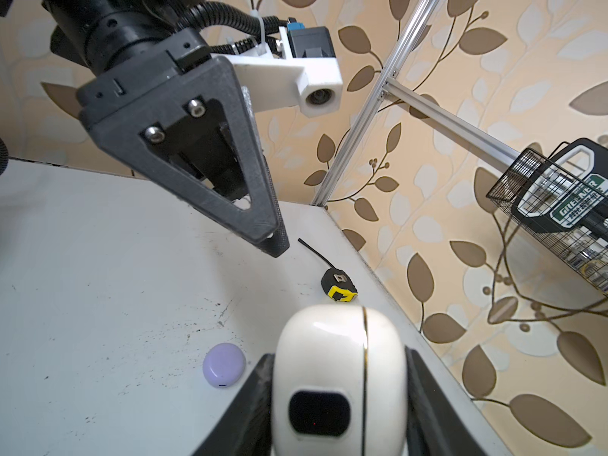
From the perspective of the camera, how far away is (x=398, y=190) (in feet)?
2.325

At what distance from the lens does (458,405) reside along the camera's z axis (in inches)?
18.95

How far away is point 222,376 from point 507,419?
0.561 m

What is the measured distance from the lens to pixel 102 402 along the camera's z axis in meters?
0.284

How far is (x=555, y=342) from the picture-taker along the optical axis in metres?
0.424

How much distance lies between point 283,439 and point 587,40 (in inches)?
29.33

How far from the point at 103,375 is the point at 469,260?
0.647m

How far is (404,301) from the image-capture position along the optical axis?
66.9cm

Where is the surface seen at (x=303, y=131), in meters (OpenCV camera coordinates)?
(0.002, -0.263, 0.741)

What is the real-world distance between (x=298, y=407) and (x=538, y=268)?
59.2 cm

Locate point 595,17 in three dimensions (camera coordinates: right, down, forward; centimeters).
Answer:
(54.3, -36.7, 40.4)

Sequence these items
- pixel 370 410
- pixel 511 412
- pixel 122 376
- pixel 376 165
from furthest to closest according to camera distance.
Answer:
pixel 376 165 → pixel 511 412 → pixel 122 376 → pixel 370 410

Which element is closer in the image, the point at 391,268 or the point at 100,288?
the point at 100,288

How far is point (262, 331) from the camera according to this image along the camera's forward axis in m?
0.419

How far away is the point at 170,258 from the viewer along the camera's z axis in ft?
1.487

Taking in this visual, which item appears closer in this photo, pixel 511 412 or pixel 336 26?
pixel 511 412

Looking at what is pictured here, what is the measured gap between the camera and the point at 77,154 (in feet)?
1.860

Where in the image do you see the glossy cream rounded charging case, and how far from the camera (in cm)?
(338,355), 8.2 cm
